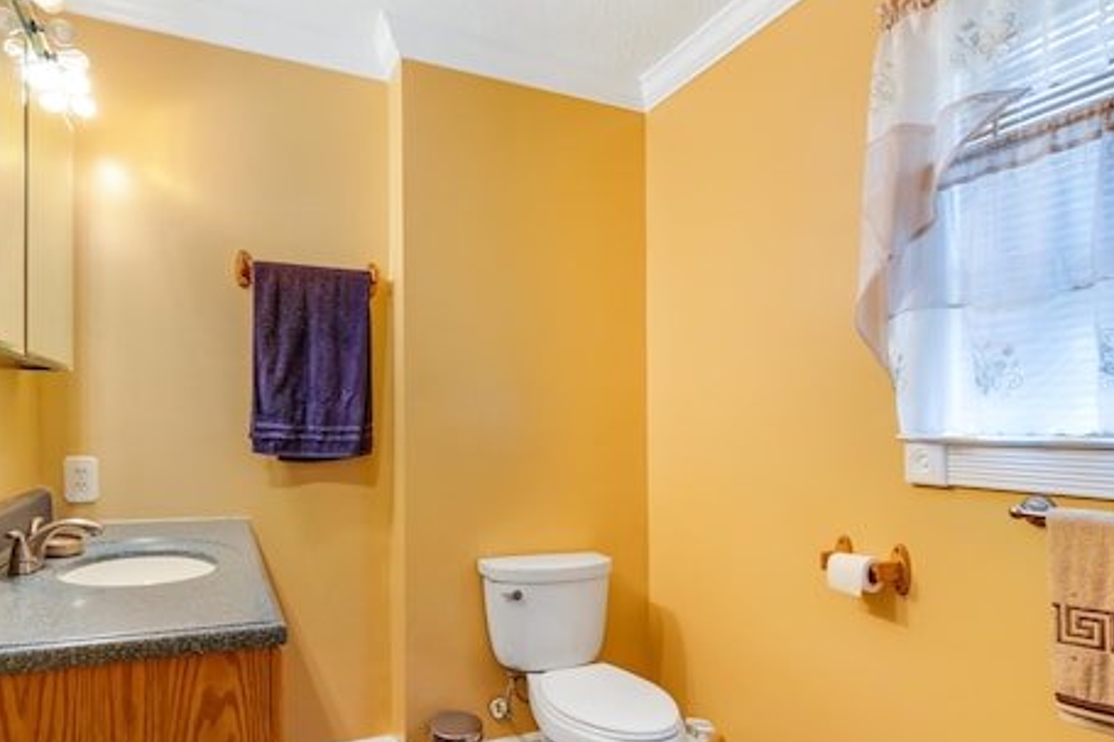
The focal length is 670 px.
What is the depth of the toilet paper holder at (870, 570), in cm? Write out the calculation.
Edges: (820, 561), (911, 576)
True size ≈ 21.0 cm
Size in pixels = √((911 − 820)² + (576 − 561)²) = 92 px
Depth = focal length × true size ÷ size in pixels = 670 × 21.0 ÷ 92 = 152.9 cm
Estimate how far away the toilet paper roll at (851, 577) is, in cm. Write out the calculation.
Edges: (827, 585), (879, 585)
True size ≈ 11.9 cm
Size in pixels = 879 − 827 = 52 px
Depth = focal length × true size ÷ size in pixels = 670 × 11.9 ÷ 52 = 153.3 cm
